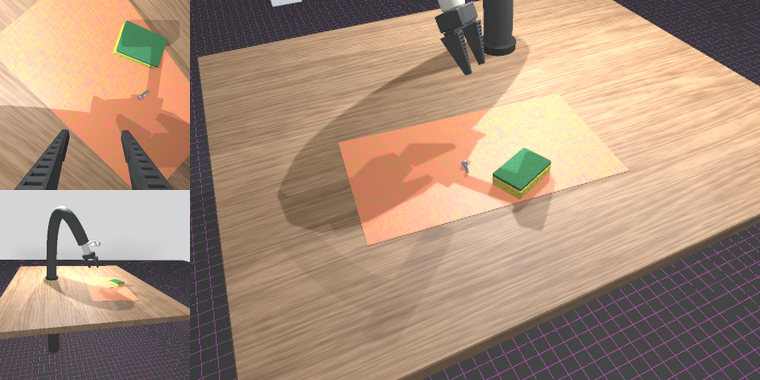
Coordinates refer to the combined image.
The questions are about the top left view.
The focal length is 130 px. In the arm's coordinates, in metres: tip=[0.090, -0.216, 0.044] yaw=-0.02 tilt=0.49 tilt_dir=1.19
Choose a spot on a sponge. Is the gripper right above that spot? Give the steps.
Sponge: pixel (139, 45)
Going straight down, the gripper lands at: (83, 111)
Offset right in the image ≈ 0.104 m
Offset up in the image ≈ 0.130 m
Image right, in the arm's axes = (cos(yaw), sin(yaw)) = (cos(-0.02), sin(-0.02)) = (1.000, -0.020)
Image up, in the arm's axes = (-sin(yaw), cos(yaw)) = (0.020, 1.000)
Move = offset right × image right + offset up × image up = 0.104 × (1.000, -0.020) + 0.130 × (0.020, 1.000) = (0.107, 0.128) m
Goal = tip + move = (0.090, -0.216) + (0.107, 0.128) = (0.197, -0.088) m
Distance to move = √(0.107² + 0.128²) = 0.167 m
Lined up (within 0.02 m)? 0.167 ≥ 0.02, so no
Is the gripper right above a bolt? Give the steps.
Bolt: pixel (142, 95)
Going straight down, the gripper lands at: (83, 111)
Offset right in the image ≈ 0.124 m
Offset up in the image ≈ 0.032 m
Image right, in the arm's axes = (cos(yaw), sin(yaw)) = (cos(-0.02), sin(-0.02)) = (1.000, -0.020)
Image up, in the arm's axes = (-sin(yaw), cos(yaw)) = (0.020, 1.000)
Move = offset right × image right + offset up × image up = 0.124 × (1.000, -0.020) + 0.032 × (0.020, 1.000) = (0.125, 0.030) m
Goal = tip + move = (0.090, -0.216) + (0.125, 0.030) = (0.215, -0.186) m
Distance to move = √(0.125² + 0.030²) = 0.129 m
Lined up (within 0.02 m)? 0.129 ≥ 0.02, so no
